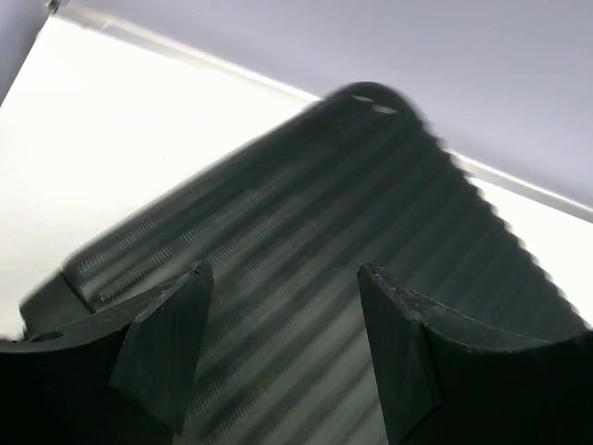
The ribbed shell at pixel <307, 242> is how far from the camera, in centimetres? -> 24.8 centimetres
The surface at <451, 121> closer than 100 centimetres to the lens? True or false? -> true
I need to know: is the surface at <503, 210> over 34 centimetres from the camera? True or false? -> true
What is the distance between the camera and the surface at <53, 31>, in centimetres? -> 43.7 centimetres
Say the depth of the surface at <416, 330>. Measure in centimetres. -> 7.9 centimetres
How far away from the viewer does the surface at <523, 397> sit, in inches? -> 1.9 inches
